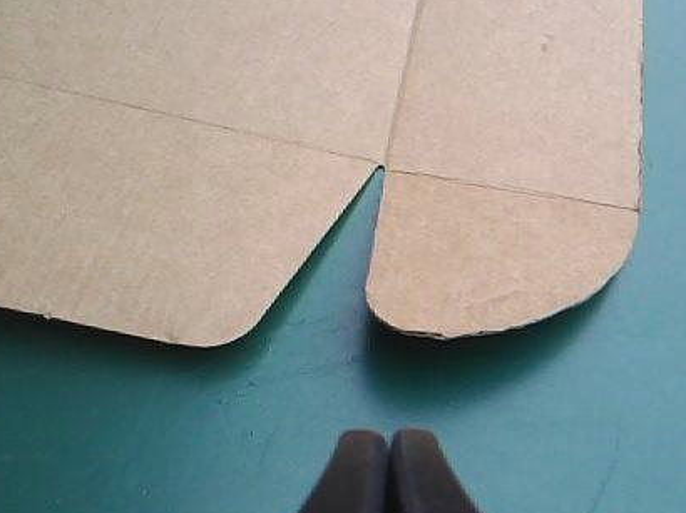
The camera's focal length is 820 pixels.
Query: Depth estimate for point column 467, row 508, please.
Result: 3.7 inches.
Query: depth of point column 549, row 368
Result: 10.7 inches.
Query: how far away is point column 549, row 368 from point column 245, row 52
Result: 7.2 inches.
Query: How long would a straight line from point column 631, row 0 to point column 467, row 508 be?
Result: 13.4 inches.
